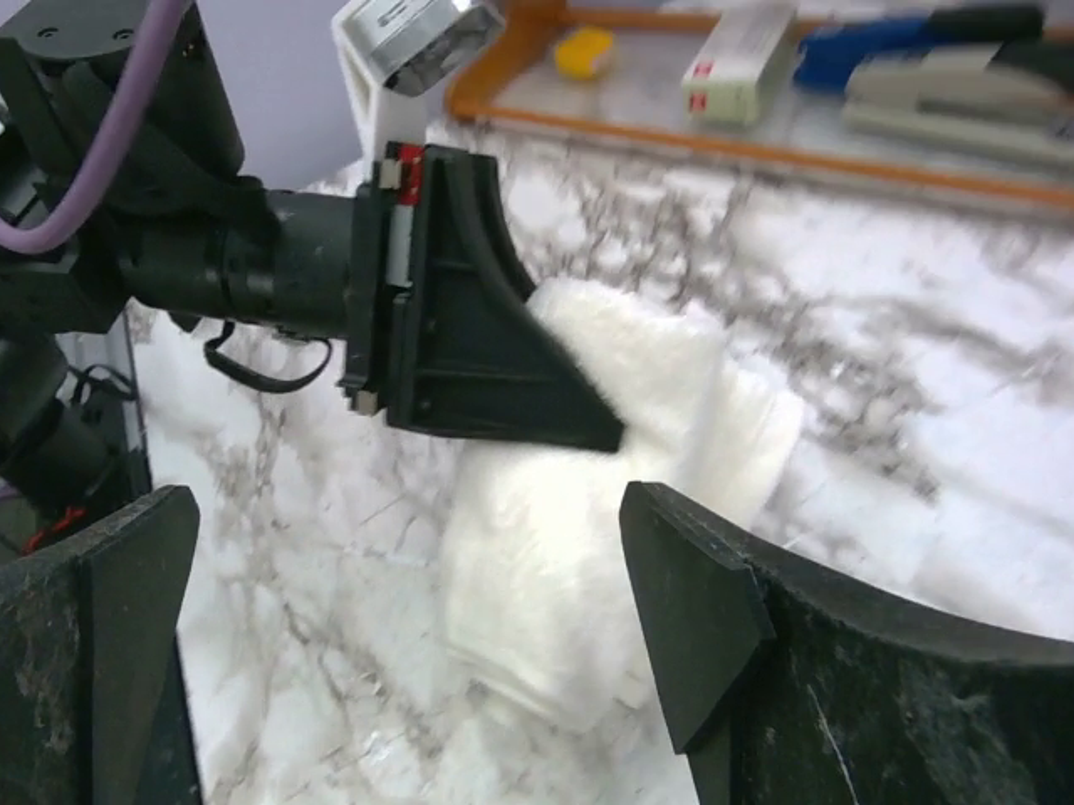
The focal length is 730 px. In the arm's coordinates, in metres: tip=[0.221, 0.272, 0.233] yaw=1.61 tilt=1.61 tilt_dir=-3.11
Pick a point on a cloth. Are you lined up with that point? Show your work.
Cloth: at (539, 602)
Spot straight below the gripper: (569, 789)
Offset right in the picture: about 0.009 m (measured in the arm's xy plane; from this camera angle, the point appears left of the landing spot)
Offset up in the picture: about 0.035 m
Picture right, in the arm's axes = (cos(yaw), sin(yaw)) = (cos(1.61), sin(1.61)) = (-0.039, 0.999)
Picture up, in the arm's axes = (-sin(yaw), cos(yaw)) = (-0.999, -0.039)
Move = offset right * picture right + offset up * picture up = 0.009 * (-0.039, 0.999) + 0.035 * (-0.999, -0.039) = (-0.035, 0.008) m
New position = tip + move = (0.221, 0.272) + (-0.035, 0.008) = (0.186, 0.280) m
Length of the move = sqrt((-0.035)^2 + 0.008^2) = 0.036 m
Lined up (within 0.02 m)? 0.036 >= 0.02, so no
